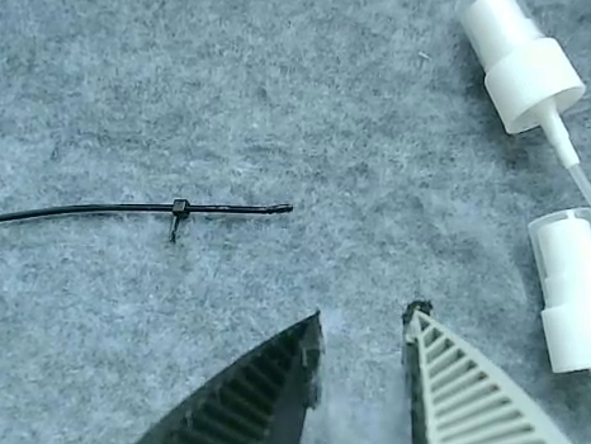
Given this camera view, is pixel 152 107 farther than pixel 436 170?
Yes

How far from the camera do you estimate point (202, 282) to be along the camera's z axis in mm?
175

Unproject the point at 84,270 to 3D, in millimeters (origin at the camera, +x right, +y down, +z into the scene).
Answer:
(-65, 15, 182)

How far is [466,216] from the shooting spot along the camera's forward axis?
0.165 meters

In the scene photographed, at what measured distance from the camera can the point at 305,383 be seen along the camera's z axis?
12.5 cm

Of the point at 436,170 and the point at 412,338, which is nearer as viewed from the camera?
the point at 412,338

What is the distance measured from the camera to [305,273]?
0.170 metres

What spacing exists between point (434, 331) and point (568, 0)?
11.6 cm

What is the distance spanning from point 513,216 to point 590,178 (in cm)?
2.5

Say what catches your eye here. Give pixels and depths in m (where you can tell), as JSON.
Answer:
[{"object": "black zip tie", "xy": [180, 208]}, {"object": "spray tops", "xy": [520, 56], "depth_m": 0.151}]

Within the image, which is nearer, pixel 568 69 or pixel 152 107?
pixel 568 69

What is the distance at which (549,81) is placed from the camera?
0.481 ft

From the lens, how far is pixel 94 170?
18.9cm

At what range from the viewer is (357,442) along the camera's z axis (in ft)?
0.517

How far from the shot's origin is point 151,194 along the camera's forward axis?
18.4cm

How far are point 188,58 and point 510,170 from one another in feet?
0.352

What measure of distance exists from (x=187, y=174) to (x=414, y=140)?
0.071 m

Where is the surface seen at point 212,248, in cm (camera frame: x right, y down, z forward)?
(-2.5, 0.8, 17.6)
